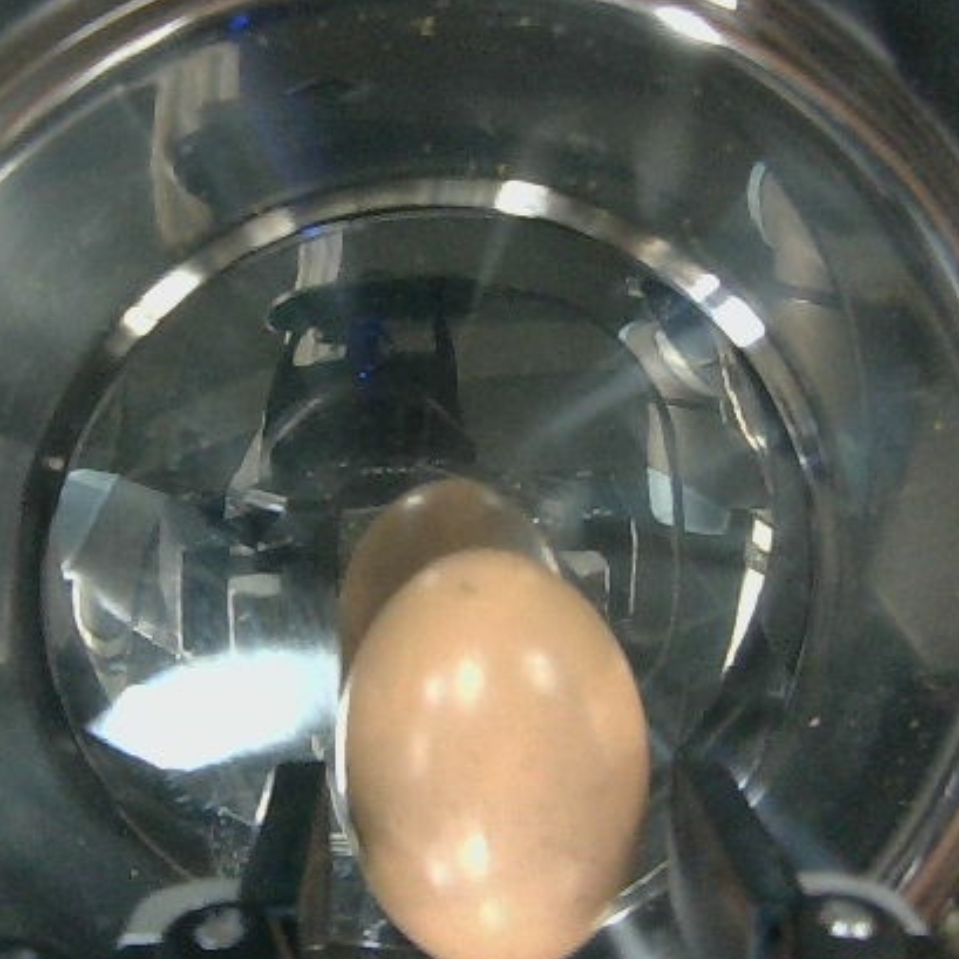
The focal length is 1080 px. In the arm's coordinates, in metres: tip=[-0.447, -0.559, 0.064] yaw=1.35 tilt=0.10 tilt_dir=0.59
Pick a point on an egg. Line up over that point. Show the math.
Egg: pixel (493, 728)
Spot straight below the gripper: (498, 822)
Offset right in the image ≈ -0.004 m
Offset up in the image ≈ 0.026 m
Image right, in the arm's axes = (cos(yaw), sin(yaw)) = (cos(1.35), sin(1.35)) = (0.219, 0.976)
Image up, in the arm's axes = (-sin(yaw), cos(yaw)) = (-0.976, 0.219)
Move = offset right × image right + offset up × image up = -0.004 × (0.219, 0.976) + 0.026 × (-0.976, 0.219) = (-0.026, 0.002) m
Goal = tip + move = (-0.447, -0.559) + (-0.026, 0.002) = (-0.473, -0.557) m
Distance to move = √((-0.026)² + 0.002²) = 0.026 m
Already lined up (within 0.02 m)? 0.026 ≥ 0.02, so no
